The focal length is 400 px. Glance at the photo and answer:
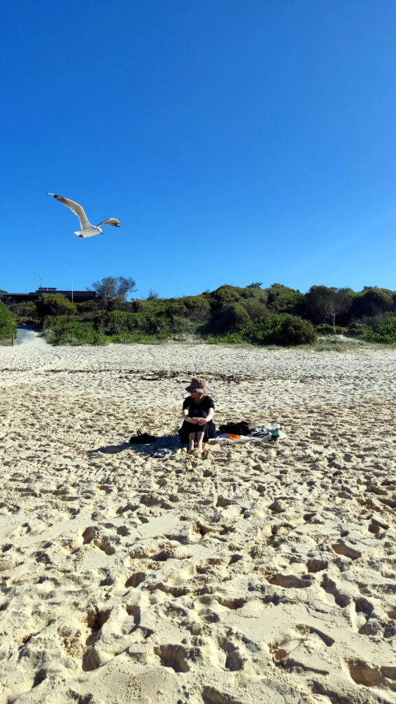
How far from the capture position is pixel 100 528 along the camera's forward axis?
10.6 ft

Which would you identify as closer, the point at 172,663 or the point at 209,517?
the point at 172,663

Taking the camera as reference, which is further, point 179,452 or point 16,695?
point 179,452

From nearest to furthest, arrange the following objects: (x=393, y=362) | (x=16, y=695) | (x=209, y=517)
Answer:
1. (x=16, y=695)
2. (x=209, y=517)
3. (x=393, y=362)

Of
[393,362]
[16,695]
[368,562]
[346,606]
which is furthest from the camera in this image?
[393,362]

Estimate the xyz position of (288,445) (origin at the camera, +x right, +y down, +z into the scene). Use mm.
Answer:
(1196, 1241, 5289)

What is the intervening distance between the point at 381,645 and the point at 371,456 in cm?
309

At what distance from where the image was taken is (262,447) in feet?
17.1

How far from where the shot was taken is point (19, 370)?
14.7 meters

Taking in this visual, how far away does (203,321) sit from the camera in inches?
1188

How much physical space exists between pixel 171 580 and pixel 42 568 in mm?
891

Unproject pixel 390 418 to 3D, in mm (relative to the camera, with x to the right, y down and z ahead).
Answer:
(3278, 1132, 6820)

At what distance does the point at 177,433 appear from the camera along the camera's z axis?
616 cm

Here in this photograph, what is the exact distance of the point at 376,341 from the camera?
22328 millimetres

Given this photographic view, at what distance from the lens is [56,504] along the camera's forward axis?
3680 millimetres

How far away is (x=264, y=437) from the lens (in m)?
5.44

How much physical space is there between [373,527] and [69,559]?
234cm

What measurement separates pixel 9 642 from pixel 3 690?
0.96 ft

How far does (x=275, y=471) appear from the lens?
441cm

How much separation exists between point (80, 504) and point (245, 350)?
1740 cm

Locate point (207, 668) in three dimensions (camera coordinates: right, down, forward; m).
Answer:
(0.05, 1.47, 1.86)

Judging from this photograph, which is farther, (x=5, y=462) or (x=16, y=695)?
(x=5, y=462)

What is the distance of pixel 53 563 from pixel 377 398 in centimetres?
797
